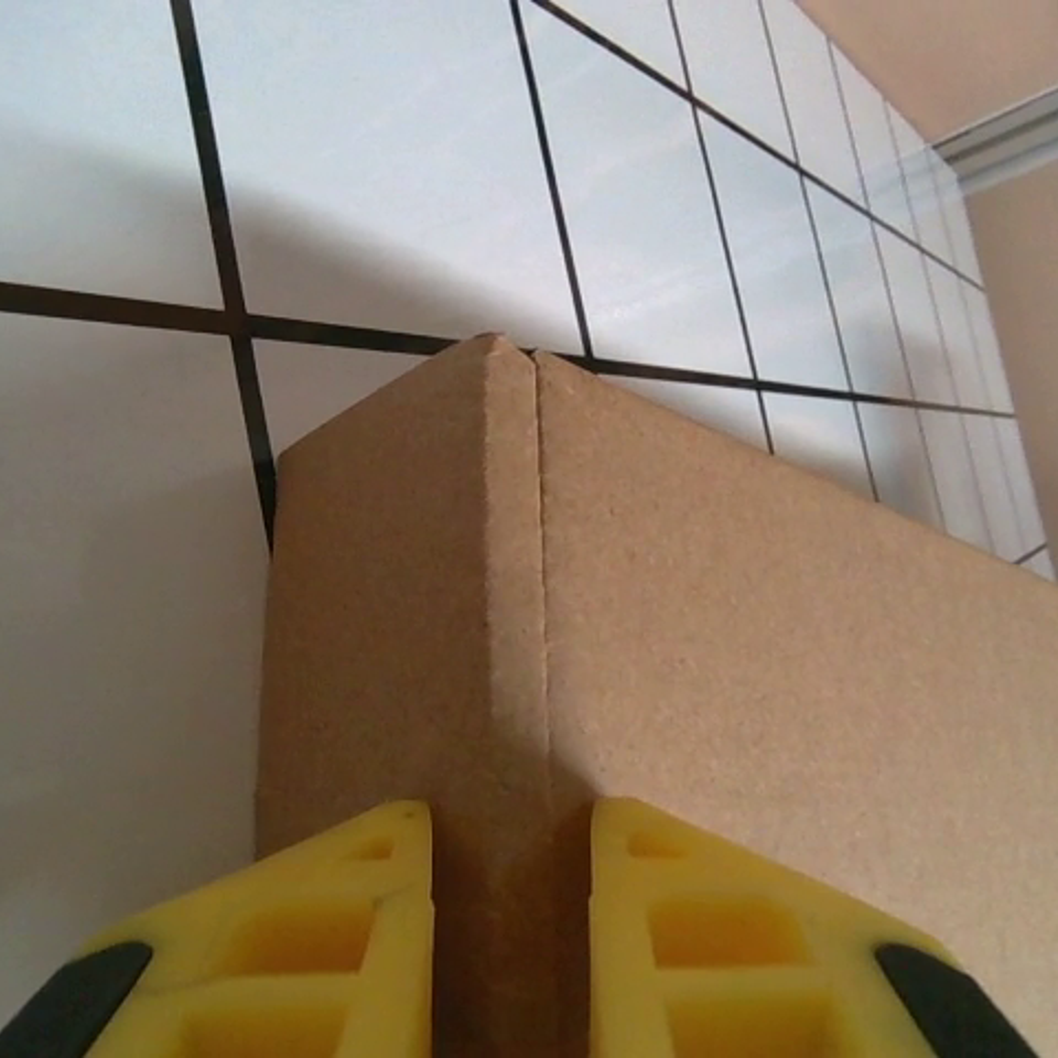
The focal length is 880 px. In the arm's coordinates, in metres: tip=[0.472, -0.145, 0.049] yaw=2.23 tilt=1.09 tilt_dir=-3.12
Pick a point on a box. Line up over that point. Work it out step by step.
Box: pixel (728, 640)
Spot straight below the gripper: (302, 847)
Offset right in the picture ≈ 0.035 m
Offset up in the picture ≈ 0.027 m
Picture right, in the arm's axes = (cos(yaw), sin(yaw)) = (cos(2.23), sin(2.23)) = (-0.612, 0.790)
Picture up, in the arm's axes = (-sin(yaw), cos(yaw)) = (-0.790, -0.612)
Move = offset right × picture right + offset up × picture up = 0.035 × (-0.612, 0.790) + 0.027 × (-0.790, -0.612) = (-0.043, 0.011) m
Goal = tip + move = (0.472, -0.145) + (-0.043, 0.011) = (0.429, -0.134) m
Distance to move = √((-0.043)² + 0.011²) = 0.044 m
Already lined up (within 0.02 m)? 0.044 ≥ 0.02, so no
